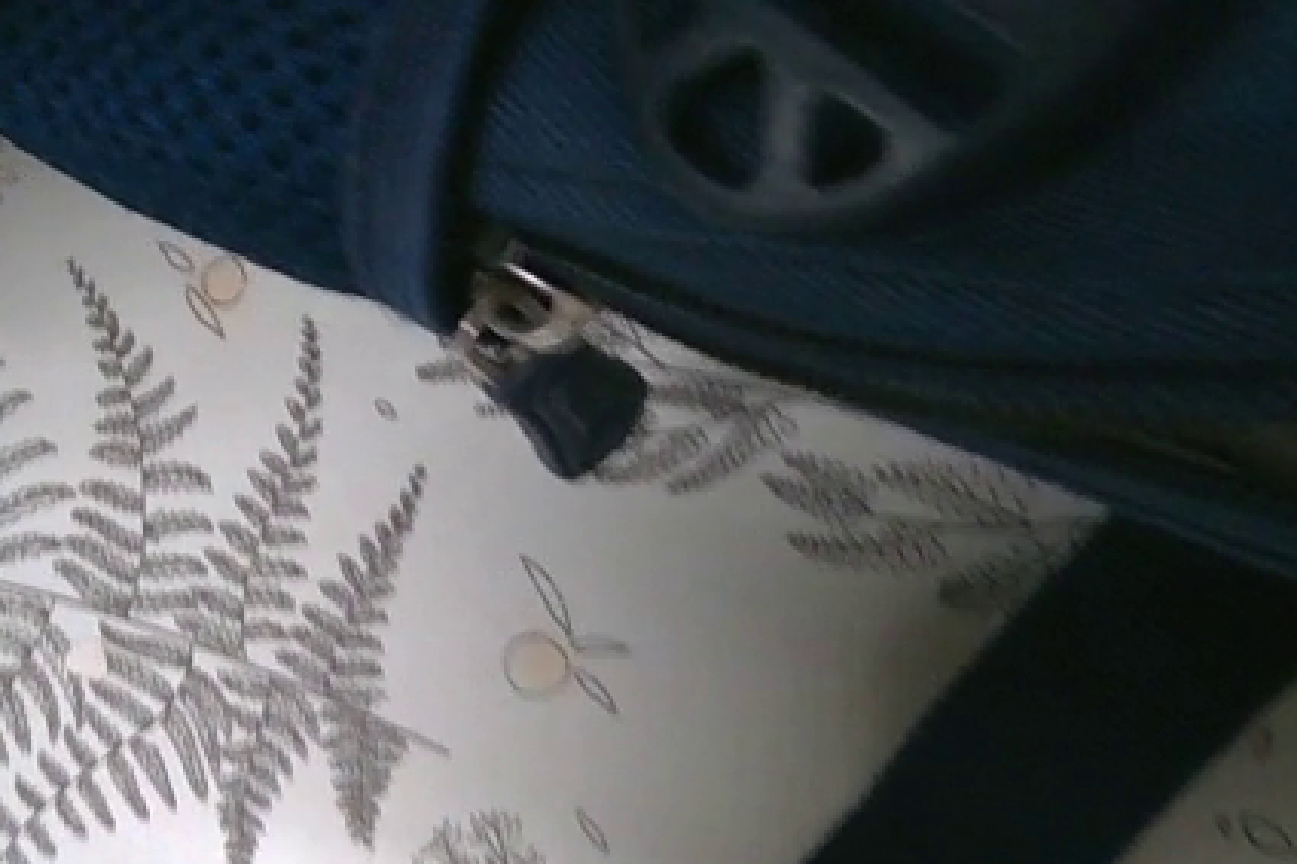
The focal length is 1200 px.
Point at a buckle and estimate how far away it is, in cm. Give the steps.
Location: (852, 47)
Edge pixels: (624, 10), (1225, 10)
Apparent size = 1225 - 624 = 601 px
Real size ≈ 3.5 cm
Depth = focal length · real size / apparent size = 1200 · 3.5 / 601 = 7.0 cm
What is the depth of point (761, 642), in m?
0.14
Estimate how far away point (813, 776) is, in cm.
13.9
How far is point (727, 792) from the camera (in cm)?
14.2
